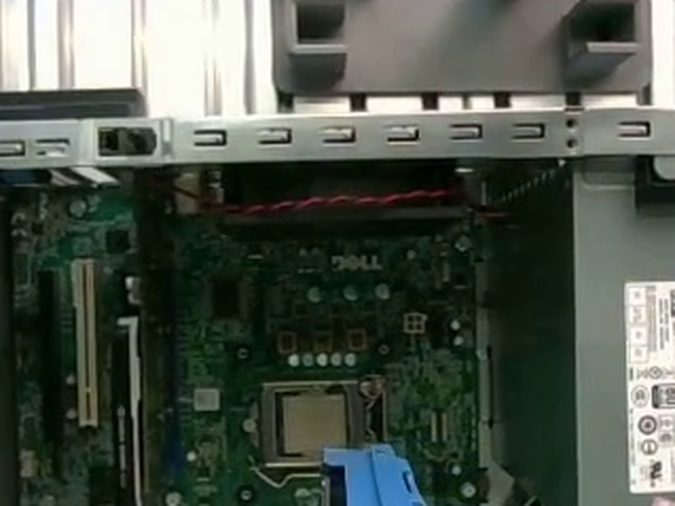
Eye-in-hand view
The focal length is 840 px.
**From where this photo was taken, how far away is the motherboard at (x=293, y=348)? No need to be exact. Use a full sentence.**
The depth at the motherboard at (x=293, y=348) is 43 cm.

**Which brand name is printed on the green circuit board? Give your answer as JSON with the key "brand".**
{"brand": "DELL"}

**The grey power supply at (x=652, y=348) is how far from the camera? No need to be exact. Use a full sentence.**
Judging by eye, the grey power supply at (x=652, y=348) is 30 cm from the camera.

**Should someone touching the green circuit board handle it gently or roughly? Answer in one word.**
Gently

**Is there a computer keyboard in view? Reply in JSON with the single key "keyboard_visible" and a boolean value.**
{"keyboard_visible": false}

